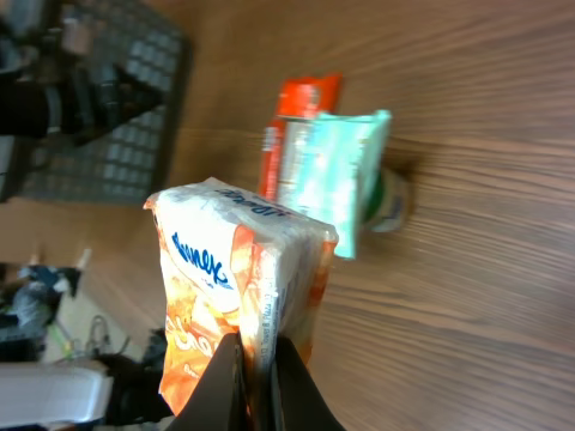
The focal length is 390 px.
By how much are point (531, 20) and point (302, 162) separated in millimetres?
239

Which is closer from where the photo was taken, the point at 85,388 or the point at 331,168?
the point at 331,168

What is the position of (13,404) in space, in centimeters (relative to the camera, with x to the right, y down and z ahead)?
(-28.5, 19.7, 38.4)

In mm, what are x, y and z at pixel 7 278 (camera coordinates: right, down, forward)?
(-2264, 509, 2984)

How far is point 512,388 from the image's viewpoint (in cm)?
32.8

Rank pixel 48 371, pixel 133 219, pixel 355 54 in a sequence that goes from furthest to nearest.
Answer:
pixel 133 219 > pixel 355 54 > pixel 48 371

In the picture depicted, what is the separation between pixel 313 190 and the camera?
36.1cm

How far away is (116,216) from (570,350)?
82.5cm

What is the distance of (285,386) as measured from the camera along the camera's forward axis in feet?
0.225

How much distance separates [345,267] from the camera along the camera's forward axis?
0.450 metres

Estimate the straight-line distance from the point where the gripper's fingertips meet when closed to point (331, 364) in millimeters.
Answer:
377

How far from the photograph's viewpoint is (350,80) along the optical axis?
19.06 inches

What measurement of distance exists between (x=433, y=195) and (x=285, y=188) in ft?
0.562

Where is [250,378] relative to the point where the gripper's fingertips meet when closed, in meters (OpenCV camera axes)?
(-0.002, 0.001, -0.010)

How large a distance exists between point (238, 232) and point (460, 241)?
0.331 m

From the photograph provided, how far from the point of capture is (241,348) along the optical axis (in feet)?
0.291

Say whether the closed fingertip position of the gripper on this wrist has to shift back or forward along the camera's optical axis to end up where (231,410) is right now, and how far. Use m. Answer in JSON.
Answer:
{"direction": "back", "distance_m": 0.035}

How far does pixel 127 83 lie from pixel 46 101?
0.086 metres

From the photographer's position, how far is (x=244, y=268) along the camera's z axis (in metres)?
0.087

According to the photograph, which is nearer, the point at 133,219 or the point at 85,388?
the point at 85,388

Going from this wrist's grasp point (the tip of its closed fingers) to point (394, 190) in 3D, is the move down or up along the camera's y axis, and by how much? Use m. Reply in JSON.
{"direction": "up", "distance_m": 0.058}

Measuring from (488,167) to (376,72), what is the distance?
0.174 m

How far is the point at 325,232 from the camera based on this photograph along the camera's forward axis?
0.324 ft

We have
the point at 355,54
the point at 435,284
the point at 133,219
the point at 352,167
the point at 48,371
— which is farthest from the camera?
the point at 133,219

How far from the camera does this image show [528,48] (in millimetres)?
358

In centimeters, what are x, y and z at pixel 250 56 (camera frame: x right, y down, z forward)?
(-6.0, -25.7, 62.4)

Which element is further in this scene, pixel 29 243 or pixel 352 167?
pixel 29 243
